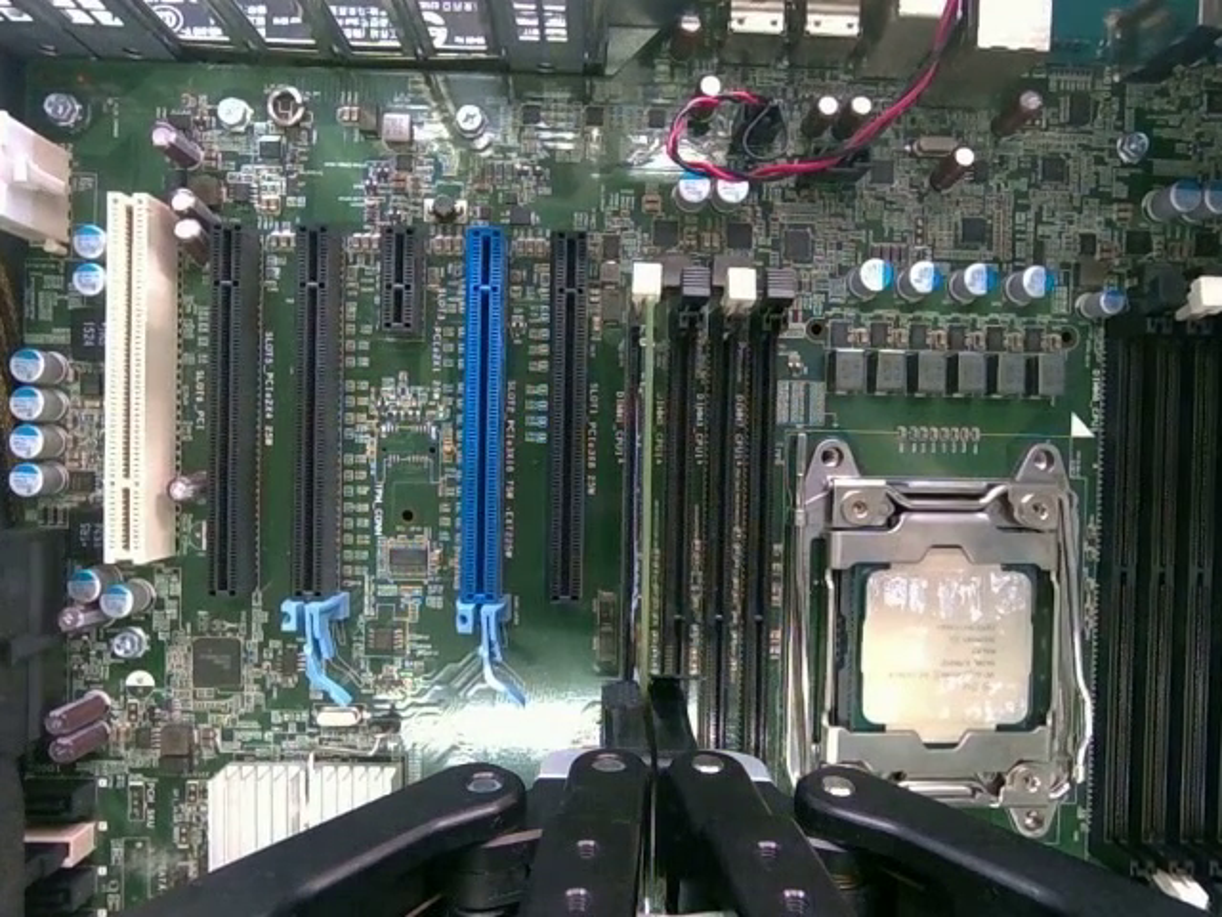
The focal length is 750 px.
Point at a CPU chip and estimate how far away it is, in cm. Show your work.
Pixel: (946, 652)
Opposite edges: (946, 549), (946, 742)
Apparent span = 742 - 549 = 193 px
Real span ≈ 4.9 cm
Depth = focal length · real span / apparent span = 750 · 4.9 / 193 = 19.0 cm
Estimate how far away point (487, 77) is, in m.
0.188
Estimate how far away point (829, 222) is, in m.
0.191
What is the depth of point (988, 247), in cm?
19.3
